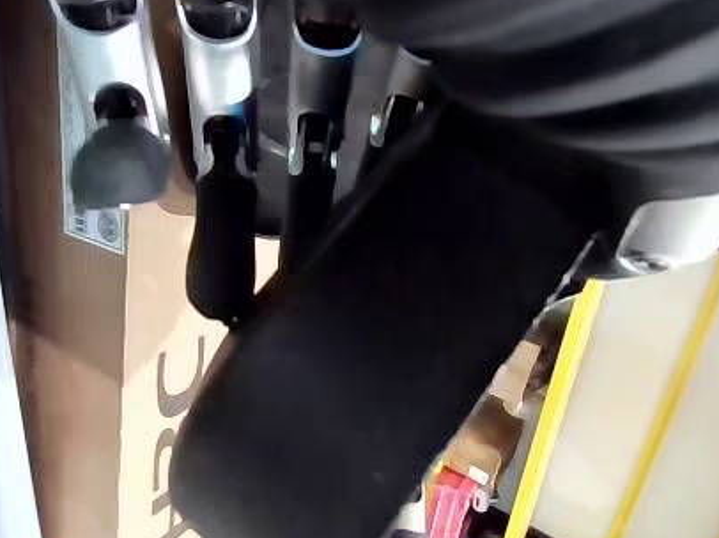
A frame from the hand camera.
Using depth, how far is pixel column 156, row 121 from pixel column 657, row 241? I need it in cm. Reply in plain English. Between pixel column 156, row 121 and pixel column 657, row 241, the distance is 11.2 centimeters.
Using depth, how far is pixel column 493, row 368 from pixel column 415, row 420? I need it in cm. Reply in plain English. Between pixel column 493, row 368 and pixel column 415, row 420, the distance is 1.8 centimeters.
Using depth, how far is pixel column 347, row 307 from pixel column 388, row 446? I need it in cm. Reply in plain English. Between pixel column 347, row 307 and pixel column 388, row 446, the distance is 3.0 centimeters.
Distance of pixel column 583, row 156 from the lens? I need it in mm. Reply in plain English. From the viewpoint of this photo, pixel column 583, row 156 is 105 millimeters away.
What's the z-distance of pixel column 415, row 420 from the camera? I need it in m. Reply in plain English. Looking through the camera, pixel column 415, row 420 is about 0.111 meters away.
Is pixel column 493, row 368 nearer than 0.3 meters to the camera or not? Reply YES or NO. YES
